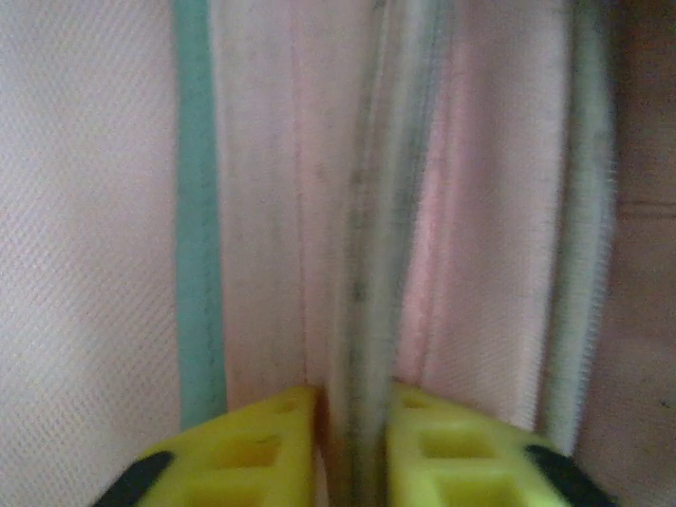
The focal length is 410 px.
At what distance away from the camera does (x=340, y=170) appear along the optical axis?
81 mm

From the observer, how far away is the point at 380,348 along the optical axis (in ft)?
0.245

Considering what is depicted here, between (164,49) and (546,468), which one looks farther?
(164,49)

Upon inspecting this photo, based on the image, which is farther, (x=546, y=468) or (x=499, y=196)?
(x=499, y=196)

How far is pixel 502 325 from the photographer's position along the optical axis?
0.083 m

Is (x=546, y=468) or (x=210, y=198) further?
(x=210, y=198)

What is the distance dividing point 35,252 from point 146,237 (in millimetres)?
24

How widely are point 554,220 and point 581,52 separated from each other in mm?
33

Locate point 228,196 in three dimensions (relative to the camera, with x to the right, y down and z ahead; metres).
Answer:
(-0.025, -0.012, 0.089)

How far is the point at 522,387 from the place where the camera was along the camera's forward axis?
0.082 m

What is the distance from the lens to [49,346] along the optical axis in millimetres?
91

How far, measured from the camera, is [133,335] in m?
0.092

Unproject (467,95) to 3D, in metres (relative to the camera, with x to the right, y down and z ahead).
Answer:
(0.024, -0.031, 0.079)

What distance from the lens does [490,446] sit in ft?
0.212

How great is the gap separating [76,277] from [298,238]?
2.00 inches

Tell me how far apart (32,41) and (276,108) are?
5.3 cm

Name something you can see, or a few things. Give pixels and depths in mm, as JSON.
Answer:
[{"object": "teal piping strip", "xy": [198, 211], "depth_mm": 90}]

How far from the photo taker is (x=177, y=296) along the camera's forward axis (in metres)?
0.091
